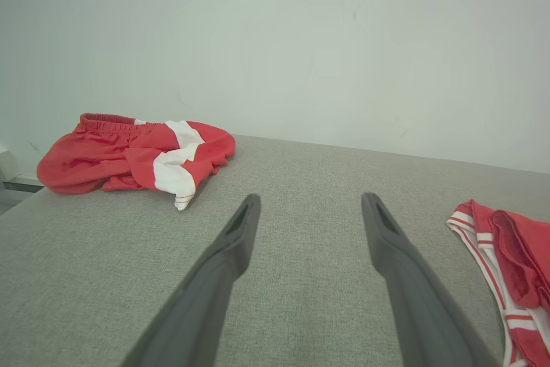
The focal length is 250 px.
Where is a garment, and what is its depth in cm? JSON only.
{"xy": [122, 153], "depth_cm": 31.8}
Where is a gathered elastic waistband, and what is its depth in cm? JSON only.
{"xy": [95, 121], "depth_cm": 34.5}
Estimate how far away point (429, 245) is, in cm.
26.6
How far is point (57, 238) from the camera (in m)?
0.229
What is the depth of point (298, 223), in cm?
27.2
